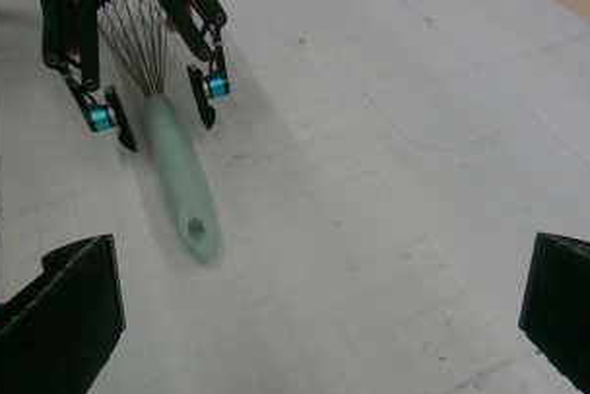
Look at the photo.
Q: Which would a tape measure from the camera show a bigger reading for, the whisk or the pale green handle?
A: The whisk
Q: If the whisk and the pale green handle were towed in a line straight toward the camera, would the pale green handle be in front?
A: Yes
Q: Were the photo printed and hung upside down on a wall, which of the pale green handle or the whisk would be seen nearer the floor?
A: The whisk
